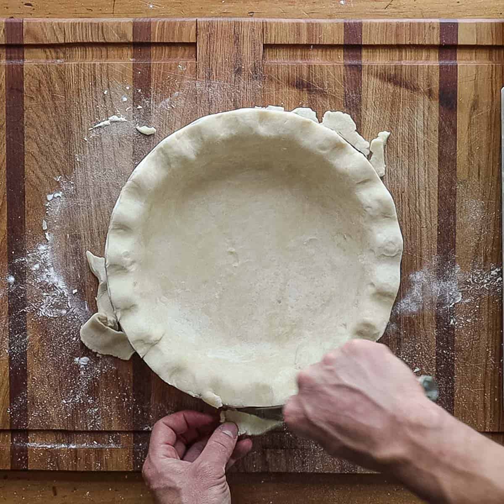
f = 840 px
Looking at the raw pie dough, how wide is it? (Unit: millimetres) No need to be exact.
268 mm
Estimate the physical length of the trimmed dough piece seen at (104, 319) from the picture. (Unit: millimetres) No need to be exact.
91 mm
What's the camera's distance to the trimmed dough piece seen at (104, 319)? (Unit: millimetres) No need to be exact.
715 mm
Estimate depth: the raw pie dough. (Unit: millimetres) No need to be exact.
710 mm
